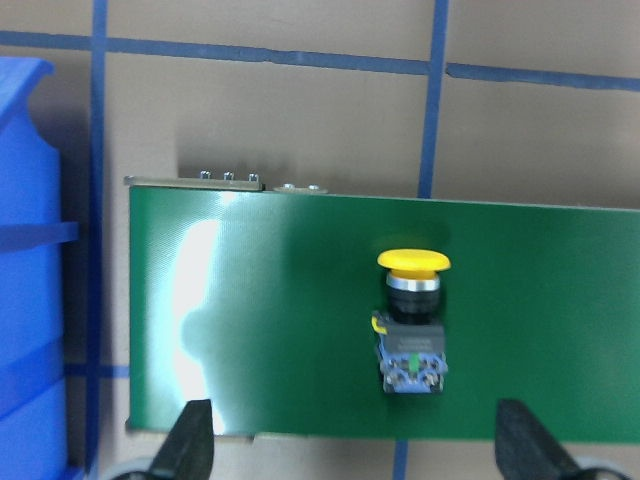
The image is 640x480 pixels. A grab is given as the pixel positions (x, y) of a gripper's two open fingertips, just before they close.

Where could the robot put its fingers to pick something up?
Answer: [[351, 348], [462, 298]]

